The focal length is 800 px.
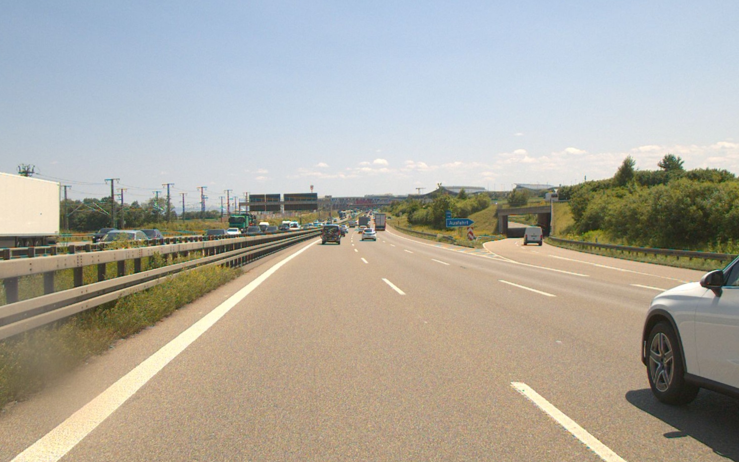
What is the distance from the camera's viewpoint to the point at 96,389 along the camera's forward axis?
750 cm

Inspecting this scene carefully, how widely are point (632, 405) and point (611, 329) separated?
6.06m

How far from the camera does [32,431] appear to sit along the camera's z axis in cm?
599

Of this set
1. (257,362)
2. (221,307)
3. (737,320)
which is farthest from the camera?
(221,307)

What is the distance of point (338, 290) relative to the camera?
20.5 m

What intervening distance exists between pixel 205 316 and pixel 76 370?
17.6 ft

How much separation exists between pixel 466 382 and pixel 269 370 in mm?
2148

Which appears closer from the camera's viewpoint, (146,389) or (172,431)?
(172,431)

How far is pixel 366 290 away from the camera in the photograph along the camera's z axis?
20.6m

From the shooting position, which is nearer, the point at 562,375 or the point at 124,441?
the point at 124,441

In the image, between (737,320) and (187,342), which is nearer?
(737,320)

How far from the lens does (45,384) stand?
7475mm

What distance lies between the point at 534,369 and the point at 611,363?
3.47ft

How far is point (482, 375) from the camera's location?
8693 mm

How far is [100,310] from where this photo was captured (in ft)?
36.5

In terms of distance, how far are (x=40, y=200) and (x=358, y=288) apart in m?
28.3

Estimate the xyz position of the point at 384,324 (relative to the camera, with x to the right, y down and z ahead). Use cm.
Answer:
(25, 147, 1328)

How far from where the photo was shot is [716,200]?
1934 inches

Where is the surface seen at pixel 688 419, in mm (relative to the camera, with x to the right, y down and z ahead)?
(2658, 1496, 6825)

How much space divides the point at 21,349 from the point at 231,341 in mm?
3963

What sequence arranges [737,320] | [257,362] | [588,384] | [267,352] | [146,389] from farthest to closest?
[267,352] > [257,362] > [588,384] > [146,389] > [737,320]

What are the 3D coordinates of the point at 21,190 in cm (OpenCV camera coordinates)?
(-1779, -195, 4039)

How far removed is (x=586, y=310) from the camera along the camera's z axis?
54.0 feet
